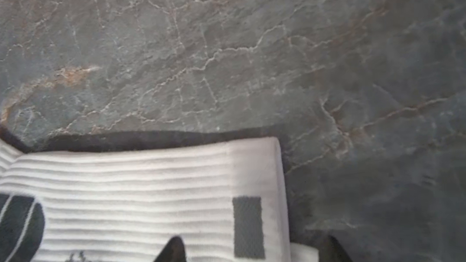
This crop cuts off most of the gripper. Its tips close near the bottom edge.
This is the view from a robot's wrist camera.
the white sock located at column 78, row 218 separation from fingertips - 105 mm
